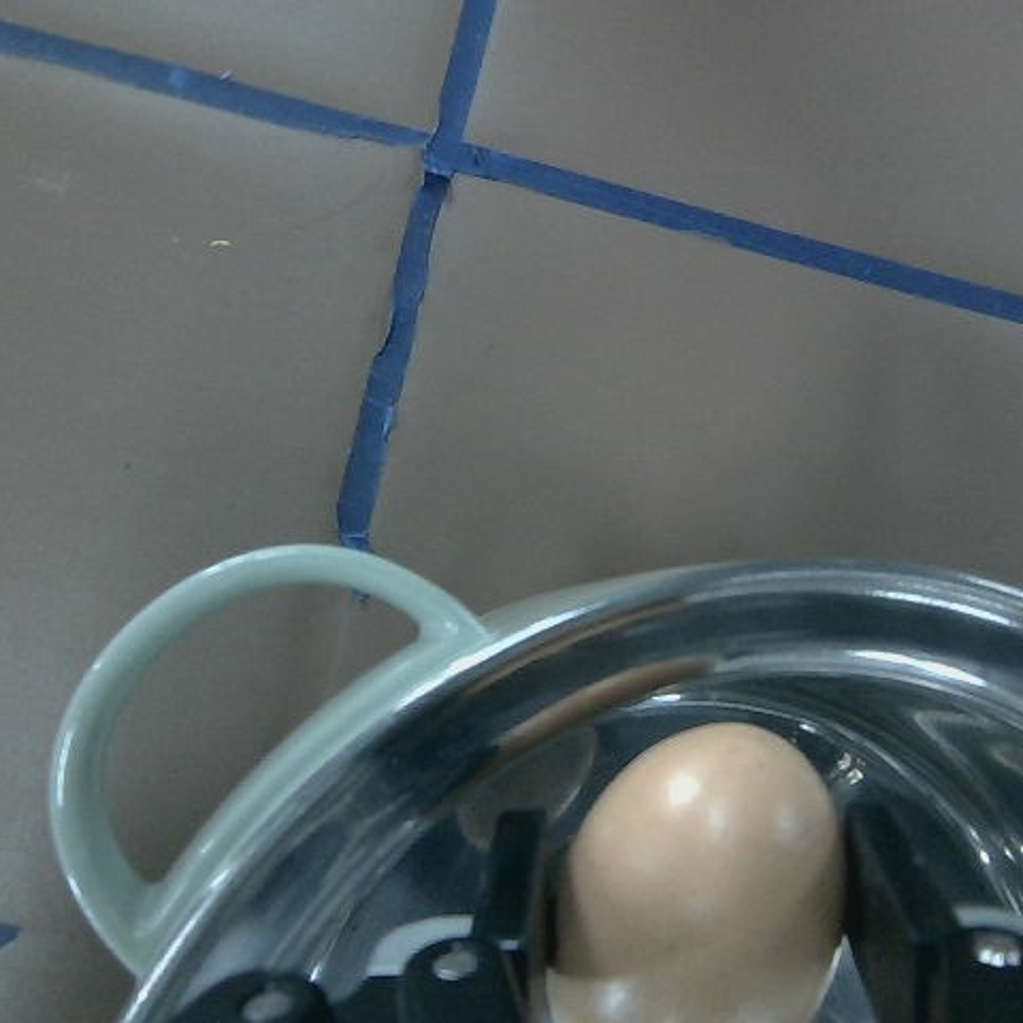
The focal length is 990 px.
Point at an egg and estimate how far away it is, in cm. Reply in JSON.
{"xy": [700, 889], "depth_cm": 14.4}
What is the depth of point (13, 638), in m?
0.256
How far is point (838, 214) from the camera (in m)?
0.328
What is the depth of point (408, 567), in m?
0.280
